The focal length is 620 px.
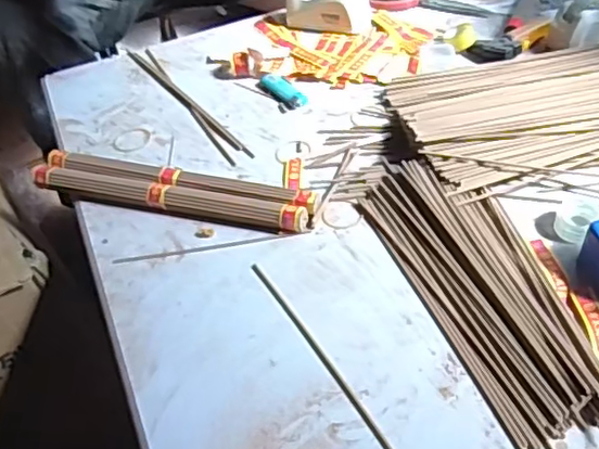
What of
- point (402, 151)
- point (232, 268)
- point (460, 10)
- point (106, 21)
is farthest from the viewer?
point (106, 21)

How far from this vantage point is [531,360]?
1.594 ft

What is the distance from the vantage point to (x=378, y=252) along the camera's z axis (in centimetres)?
61.5

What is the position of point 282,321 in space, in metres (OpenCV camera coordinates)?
(-0.012, 0.091, 0.570)

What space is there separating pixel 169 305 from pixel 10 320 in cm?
24.5

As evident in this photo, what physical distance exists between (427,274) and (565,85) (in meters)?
0.314

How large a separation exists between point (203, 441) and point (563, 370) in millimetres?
295

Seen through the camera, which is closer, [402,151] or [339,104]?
[402,151]

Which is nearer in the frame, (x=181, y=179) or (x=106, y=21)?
(x=181, y=179)

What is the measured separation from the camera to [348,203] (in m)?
0.669

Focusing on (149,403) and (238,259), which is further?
(238,259)

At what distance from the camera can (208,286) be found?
2.035 feet

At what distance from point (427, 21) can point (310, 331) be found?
1.793 feet

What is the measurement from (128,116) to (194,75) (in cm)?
11.1

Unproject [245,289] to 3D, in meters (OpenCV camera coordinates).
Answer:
(-0.048, 0.064, 0.608)

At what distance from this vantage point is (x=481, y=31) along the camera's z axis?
2.954 feet

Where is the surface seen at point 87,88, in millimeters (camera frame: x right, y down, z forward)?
(-274, -177, 909)

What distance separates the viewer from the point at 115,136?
814 mm

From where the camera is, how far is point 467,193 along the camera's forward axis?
0.636 metres

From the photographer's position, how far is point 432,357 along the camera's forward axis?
1.704 feet

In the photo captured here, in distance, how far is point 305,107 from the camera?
80.2 centimetres

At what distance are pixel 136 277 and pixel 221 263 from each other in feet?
0.275

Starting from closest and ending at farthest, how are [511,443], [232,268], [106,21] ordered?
[511,443] → [232,268] → [106,21]
